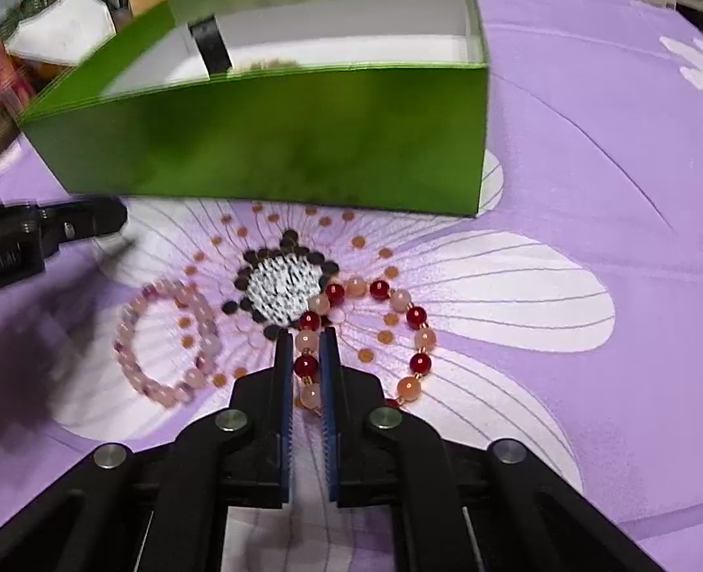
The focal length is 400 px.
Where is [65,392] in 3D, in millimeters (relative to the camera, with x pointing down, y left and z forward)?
(55, 133, 150)

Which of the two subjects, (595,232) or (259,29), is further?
(259,29)

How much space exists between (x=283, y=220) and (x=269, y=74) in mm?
75

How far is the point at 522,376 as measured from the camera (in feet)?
0.436

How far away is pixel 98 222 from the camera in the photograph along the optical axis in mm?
164

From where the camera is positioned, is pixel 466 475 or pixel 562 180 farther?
pixel 562 180

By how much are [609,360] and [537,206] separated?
0.080 m

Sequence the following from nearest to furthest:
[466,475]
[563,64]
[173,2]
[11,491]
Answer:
[466,475] < [11,491] < [563,64] < [173,2]

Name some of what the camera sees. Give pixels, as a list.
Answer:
- red-and-peach bead bracelet (418, 336)

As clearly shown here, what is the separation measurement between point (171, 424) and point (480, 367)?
0.388 ft

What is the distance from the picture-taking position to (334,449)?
7.4cm

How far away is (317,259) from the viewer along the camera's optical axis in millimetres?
174

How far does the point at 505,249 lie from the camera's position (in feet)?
0.536

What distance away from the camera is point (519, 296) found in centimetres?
15.0

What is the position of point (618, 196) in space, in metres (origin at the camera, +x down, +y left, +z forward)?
(-0.040, -0.138, 0.168)

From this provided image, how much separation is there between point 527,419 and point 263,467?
96 mm

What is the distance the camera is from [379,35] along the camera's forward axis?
287 mm

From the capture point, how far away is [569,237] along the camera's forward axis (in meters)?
0.161
